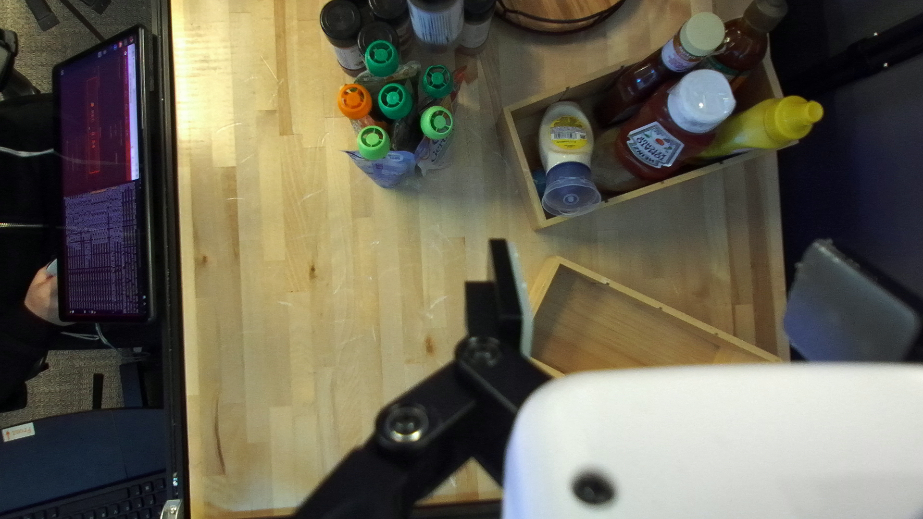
**Would the black monitor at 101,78 have to move rightward in the picture to reach its centre?**
Yes

**Using a depth slice that isolates whichever of the black monitor and the cap at 700,100 is nearer, would the slice exclude the cap at 700,100?**
No

**Of the right or left border of the picture, which does the black monitor sit nearer to?**
Left

**If the yellow squeeze bottle at 767,127 were dragged vertically to the bottom of the photo, would the bottom-right quarter contain it?**
Yes

**Moving the cap at 700,100 which way, right or left, would make it less off-centre in the picture?**
Left

